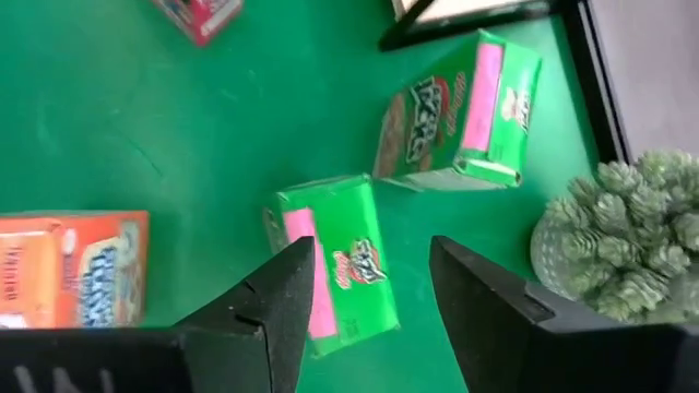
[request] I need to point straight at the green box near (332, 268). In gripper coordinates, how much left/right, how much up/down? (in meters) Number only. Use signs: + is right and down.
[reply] (-0.017, 0.021)
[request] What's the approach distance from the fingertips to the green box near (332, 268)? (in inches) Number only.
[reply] 1.0
